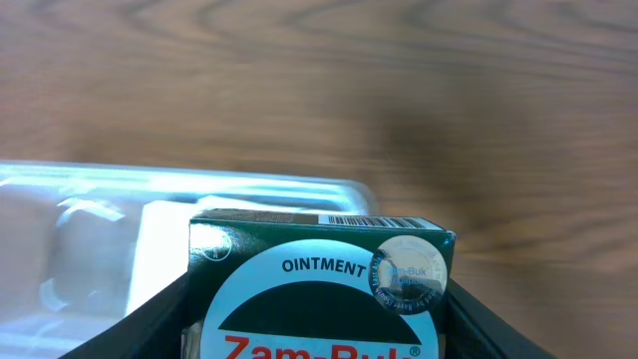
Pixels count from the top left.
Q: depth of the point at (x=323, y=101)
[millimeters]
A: 343
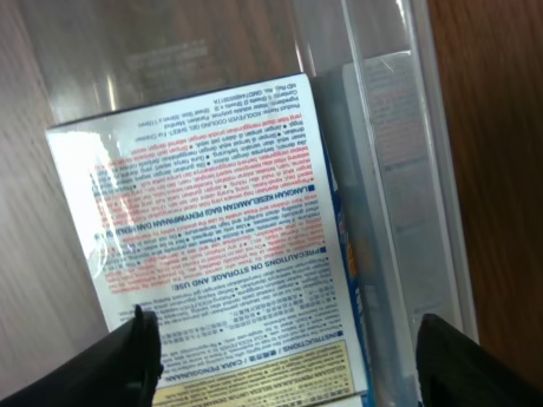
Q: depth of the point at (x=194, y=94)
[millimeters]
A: 173
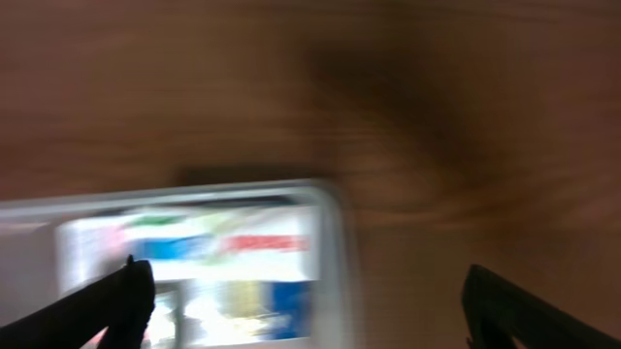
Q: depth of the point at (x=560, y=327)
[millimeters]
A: 61
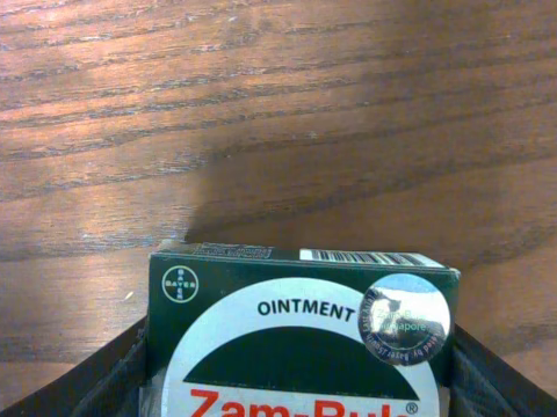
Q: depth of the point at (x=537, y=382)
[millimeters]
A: 97
